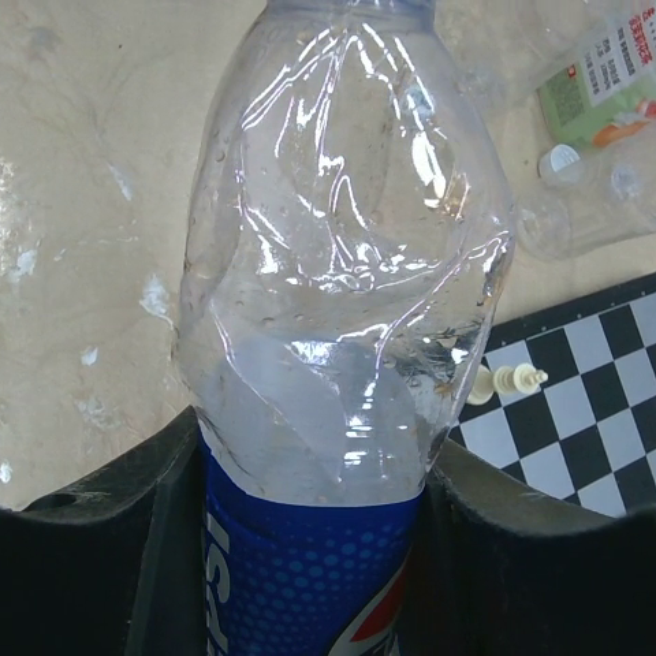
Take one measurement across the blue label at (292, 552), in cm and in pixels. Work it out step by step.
True size ≈ 3.6 cm
Edge pixels: (205, 552), (407, 552)
Size in the image = 407 - 205 = 202 px
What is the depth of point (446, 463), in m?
0.092
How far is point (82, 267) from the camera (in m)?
0.294
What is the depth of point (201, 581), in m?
0.106
